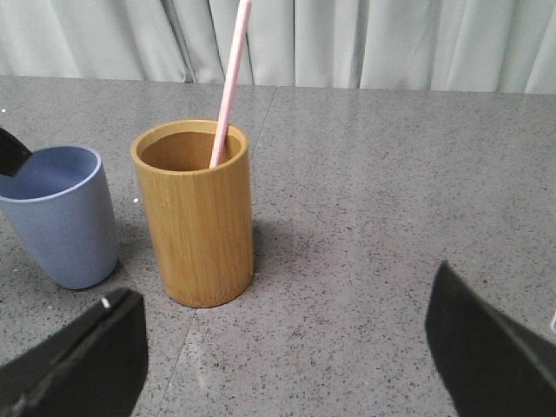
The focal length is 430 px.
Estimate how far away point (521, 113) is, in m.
0.63
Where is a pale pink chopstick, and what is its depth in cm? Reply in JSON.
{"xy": [224, 106], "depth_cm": 30.9}
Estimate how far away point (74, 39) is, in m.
0.73
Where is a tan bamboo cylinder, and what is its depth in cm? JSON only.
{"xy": [197, 206], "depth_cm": 28.7}
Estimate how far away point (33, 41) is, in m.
0.75
